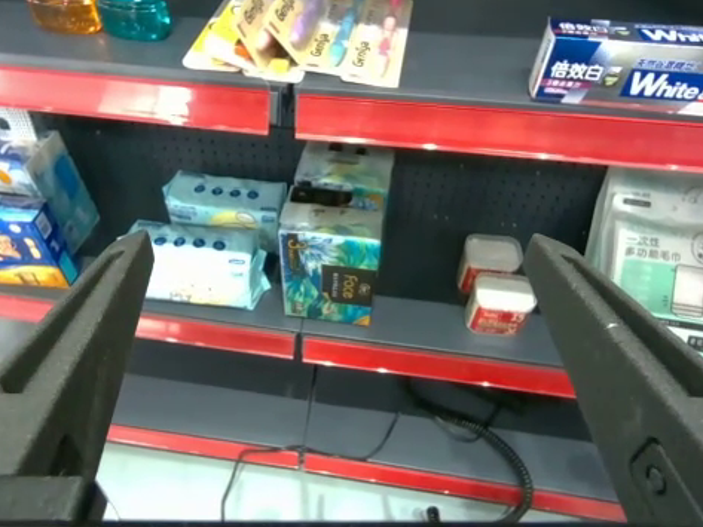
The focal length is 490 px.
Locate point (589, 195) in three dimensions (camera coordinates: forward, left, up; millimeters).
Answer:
(793, -370, 107)

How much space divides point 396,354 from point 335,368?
382 mm

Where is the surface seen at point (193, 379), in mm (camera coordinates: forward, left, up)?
(1016, 339, -250)

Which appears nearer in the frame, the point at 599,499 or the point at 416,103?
the point at 416,103

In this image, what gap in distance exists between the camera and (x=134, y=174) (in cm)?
80.6

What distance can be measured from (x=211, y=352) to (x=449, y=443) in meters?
0.54

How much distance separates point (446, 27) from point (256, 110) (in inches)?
9.52

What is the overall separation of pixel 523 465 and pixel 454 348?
41.6 centimetres

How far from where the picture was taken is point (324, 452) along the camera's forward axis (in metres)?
0.95

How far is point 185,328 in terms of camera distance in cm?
71.6

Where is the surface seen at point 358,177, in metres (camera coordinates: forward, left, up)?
(0.678, -0.010, 0.120)

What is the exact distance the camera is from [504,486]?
960 millimetres

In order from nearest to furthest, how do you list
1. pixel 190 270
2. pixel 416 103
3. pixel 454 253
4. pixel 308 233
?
pixel 416 103 → pixel 308 233 → pixel 190 270 → pixel 454 253

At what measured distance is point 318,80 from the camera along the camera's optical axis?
45.0 centimetres

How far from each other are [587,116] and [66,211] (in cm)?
73.5

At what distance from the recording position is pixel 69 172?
746 millimetres

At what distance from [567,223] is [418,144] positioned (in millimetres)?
482

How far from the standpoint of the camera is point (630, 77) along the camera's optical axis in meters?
0.42

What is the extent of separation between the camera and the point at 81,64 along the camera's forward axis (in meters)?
0.44

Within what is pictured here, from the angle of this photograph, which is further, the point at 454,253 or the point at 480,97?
the point at 454,253

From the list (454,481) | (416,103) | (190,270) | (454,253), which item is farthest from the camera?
(454,481)

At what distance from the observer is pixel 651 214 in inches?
29.41

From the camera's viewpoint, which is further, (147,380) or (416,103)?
(147,380)
